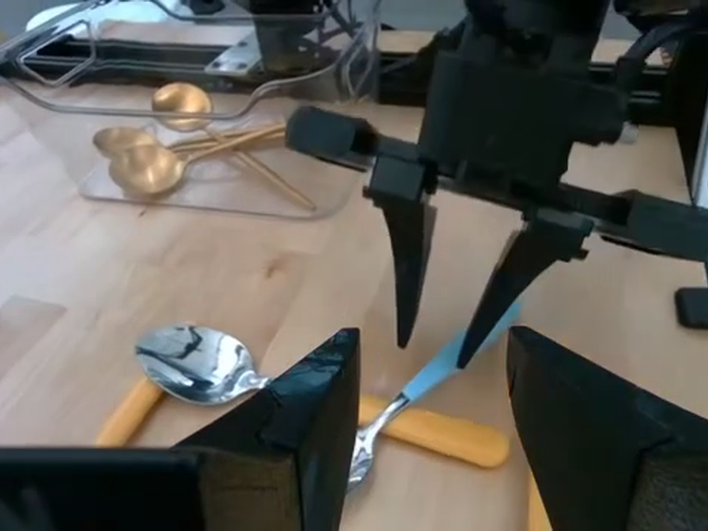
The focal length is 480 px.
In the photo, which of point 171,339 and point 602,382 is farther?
point 171,339

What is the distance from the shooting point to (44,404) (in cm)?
26.1

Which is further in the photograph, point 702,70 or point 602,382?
point 702,70

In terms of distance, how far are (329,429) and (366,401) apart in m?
0.162

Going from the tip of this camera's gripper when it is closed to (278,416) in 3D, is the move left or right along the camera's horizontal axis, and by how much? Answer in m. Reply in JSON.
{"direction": "left", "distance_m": 0.027}

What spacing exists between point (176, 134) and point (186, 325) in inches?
5.69

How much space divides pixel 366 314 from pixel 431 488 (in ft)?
0.343

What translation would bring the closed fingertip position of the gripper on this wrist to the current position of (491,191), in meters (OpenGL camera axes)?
(0.040, 0.051, -0.087)

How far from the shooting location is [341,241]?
327mm

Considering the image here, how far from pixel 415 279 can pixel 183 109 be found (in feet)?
1.001

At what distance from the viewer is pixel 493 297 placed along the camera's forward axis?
21.2 cm

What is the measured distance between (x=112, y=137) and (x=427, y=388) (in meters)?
0.286

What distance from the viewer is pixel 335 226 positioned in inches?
13.38

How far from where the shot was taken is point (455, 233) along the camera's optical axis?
0.321m

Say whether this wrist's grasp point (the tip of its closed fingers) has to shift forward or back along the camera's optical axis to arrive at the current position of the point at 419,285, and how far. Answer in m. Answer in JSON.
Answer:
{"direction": "forward", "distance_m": 0.117}

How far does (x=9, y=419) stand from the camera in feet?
0.844

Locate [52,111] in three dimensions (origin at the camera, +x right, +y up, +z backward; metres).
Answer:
(-0.212, 0.109, -0.348)

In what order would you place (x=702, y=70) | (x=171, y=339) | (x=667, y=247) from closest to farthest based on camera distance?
(x=667, y=247) < (x=171, y=339) < (x=702, y=70)

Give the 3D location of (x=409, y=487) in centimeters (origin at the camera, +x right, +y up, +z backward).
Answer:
(2.4, -9.7, -20.6)

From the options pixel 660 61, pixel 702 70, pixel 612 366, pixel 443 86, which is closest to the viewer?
pixel 443 86

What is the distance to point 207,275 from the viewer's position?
32.0cm

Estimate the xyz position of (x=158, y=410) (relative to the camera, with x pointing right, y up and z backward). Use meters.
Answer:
(-0.100, -0.075, -0.250)

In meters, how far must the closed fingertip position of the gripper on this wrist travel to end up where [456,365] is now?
0.146

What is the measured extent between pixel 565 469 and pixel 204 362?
0.211m

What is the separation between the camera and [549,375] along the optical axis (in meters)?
0.078

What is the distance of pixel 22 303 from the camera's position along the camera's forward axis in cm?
32.0
